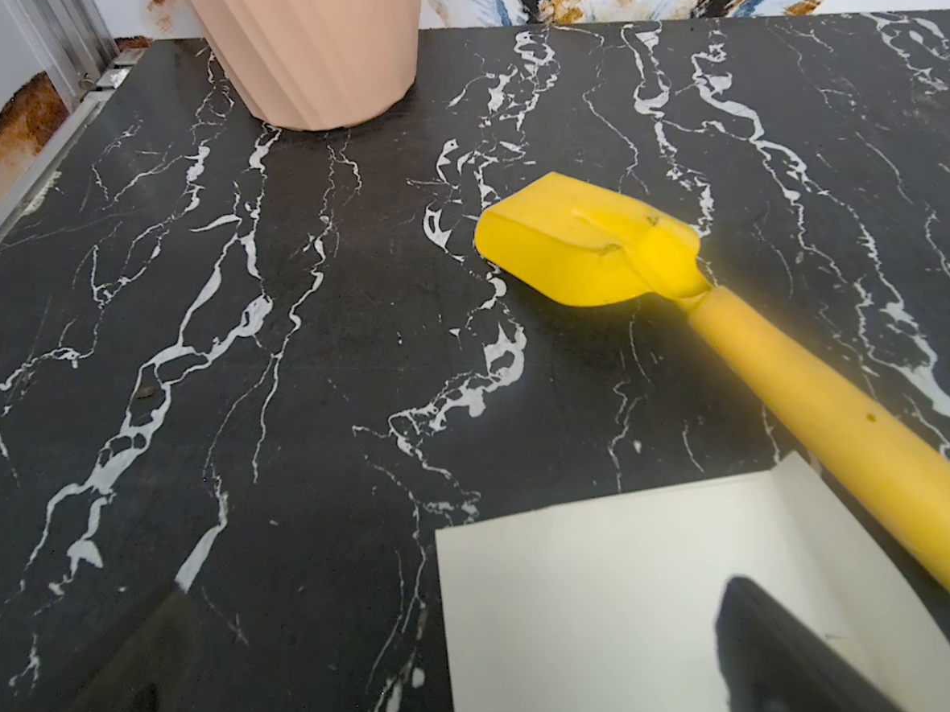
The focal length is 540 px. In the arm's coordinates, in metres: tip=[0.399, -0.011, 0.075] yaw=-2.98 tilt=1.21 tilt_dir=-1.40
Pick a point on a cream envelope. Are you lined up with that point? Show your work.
Cream envelope: pixel (579, 652)
Where the gripper would land if lowered straight down: (467, 681)
Error right in the picture ≈ 0.030 m
Error up in the picture ≈ 0.006 m
Picture right, in the arm's axes = (cos(yaw), sin(yaw)) = (cos(-2.98), sin(-2.98)) = (-0.987, -0.161)
Picture up, in the arm's axes = (-sin(yaw), cos(yaw)) = (0.161, -0.987)
Move = error right × picture right + error up × picture up = 0.030 × (-0.987, -0.161) + 0.006 × (0.161, -0.987) = (-0.029, -0.011) m
Target = tip + move = (0.399, -0.011) + (-0.029, -0.011) = (0.370, -0.022) m
Length of the move = √((-0.029)² + (-0.011)²) = 0.031 m
Lined up (within 0.02 m)? 0.031 ≥ 0.02, so no
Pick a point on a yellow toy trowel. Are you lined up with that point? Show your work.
Yellow toy trowel: pixel (747, 351)
Where the gripper would land if lowered straight down: (467, 681)
Error right in the picture ≈ 0.092 m
Error up in the picture ≈ 0.079 m
Picture right, in the arm's axes = (cos(yaw), sin(yaw)) = (cos(-2.98), sin(-2.98)) = (-0.987, -0.161)
Picture up, in the arm's axes = (-sin(yaw), cos(yaw)) = (0.161, -0.987)
Move = error right × picture right + error up × picture up = 0.092 × (-0.987, -0.161) + 0.079 × (0.161, -0.987) = (-0.078, -0.093) m
Target = tip + move = (0.399, -0.011) + (-0.078, -0.093) = (0.321, -0.104) m
Length of the move = √((-0.078)² + (-0.093)²) = 0.121 m
Lined up (within 0.02 m)? 0.121 ≥ 0.02, so no
